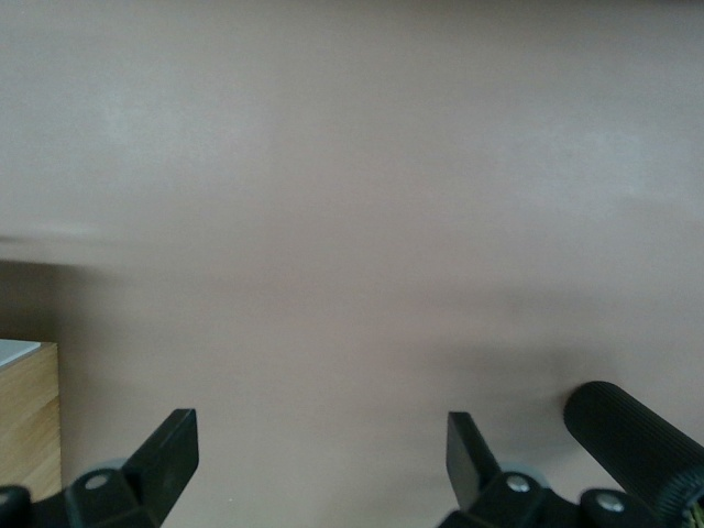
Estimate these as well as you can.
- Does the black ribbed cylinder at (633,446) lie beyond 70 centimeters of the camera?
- no
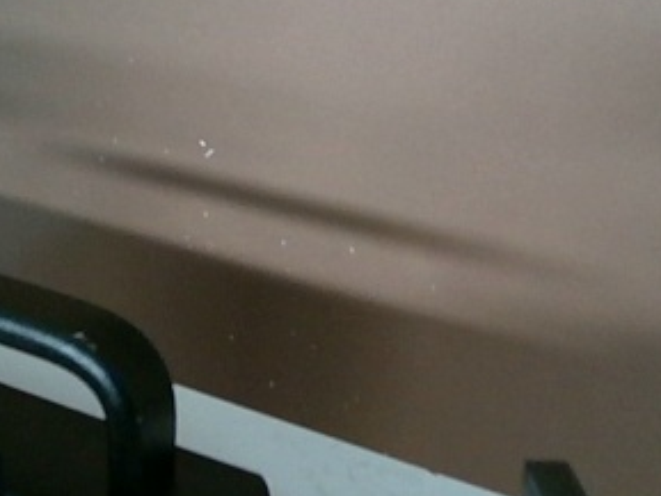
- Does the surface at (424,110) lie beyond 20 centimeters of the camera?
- yes
